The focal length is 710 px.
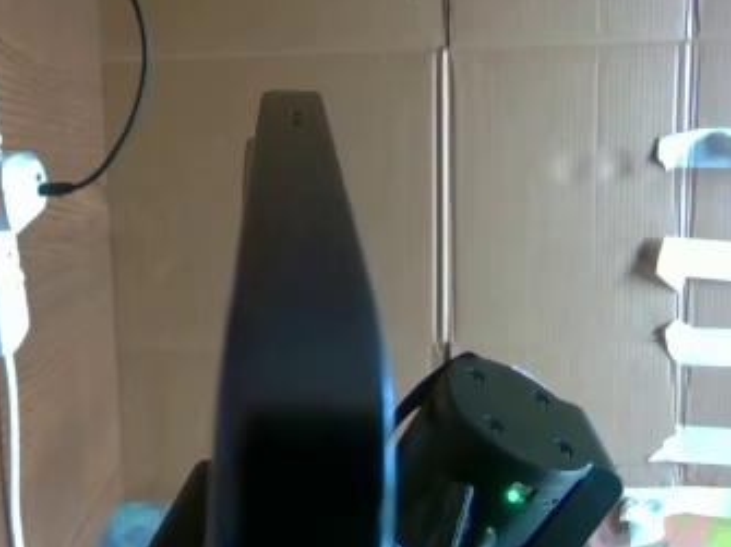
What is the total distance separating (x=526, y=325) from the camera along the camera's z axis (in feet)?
3.192

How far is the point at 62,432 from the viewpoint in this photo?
682 millimetres

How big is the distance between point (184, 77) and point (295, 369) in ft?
2.917

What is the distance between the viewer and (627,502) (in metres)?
1.022

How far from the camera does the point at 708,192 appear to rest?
3.188 ft

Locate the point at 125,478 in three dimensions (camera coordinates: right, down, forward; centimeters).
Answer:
(-32.9, 28.2, 94.3)

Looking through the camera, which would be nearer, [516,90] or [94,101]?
[94,101]

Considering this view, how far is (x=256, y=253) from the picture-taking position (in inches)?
2.98

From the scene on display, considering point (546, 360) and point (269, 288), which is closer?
point (269, 288)

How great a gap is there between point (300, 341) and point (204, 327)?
34.96 inches

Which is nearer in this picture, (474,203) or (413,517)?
(413,517)

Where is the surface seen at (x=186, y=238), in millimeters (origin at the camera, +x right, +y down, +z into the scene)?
(-235, -46, 907)

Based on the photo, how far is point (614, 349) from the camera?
3.248ft

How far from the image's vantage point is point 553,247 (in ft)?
3.154

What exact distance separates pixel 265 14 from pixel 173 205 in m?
0.272

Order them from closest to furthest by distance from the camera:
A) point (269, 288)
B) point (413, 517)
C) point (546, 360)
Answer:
1. point (269, 288)
2. point (413, 517)
3. point (546, 360)

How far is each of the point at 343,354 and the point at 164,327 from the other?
89.7 centimetres

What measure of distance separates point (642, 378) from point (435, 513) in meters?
0.816

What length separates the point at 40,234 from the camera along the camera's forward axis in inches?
24.68

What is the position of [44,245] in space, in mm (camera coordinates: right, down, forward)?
(-306, -27, 640)

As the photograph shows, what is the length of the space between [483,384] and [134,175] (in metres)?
0.722

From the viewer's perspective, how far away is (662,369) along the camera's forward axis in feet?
3.284

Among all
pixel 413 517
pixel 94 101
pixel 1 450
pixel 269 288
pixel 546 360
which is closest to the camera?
pixel 269 288
